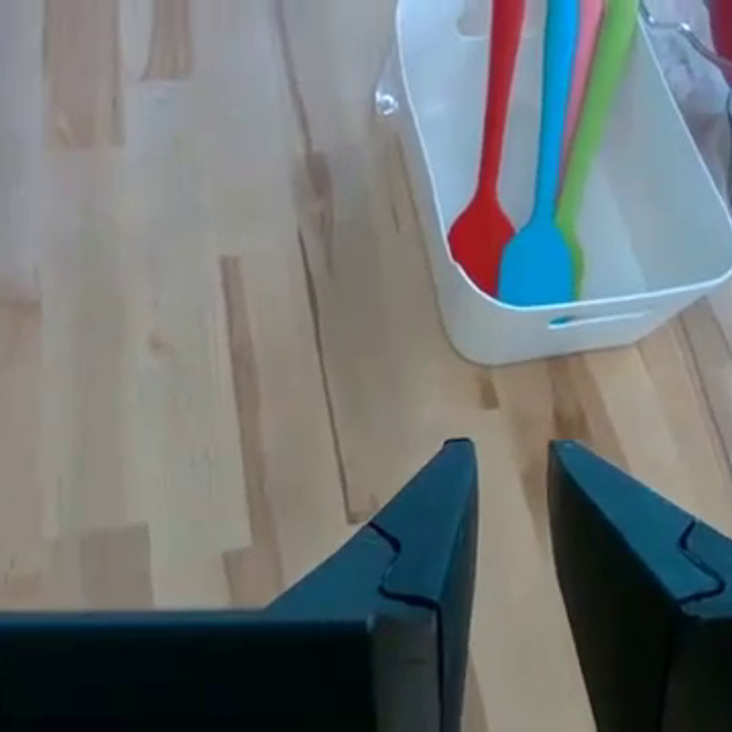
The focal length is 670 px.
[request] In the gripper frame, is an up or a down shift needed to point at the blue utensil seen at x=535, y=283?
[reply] down
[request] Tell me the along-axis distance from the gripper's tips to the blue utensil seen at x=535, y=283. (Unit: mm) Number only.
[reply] 245
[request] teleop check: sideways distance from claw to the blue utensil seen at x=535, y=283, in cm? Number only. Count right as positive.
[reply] +2.7
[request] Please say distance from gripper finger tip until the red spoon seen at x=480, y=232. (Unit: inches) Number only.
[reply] 10.1
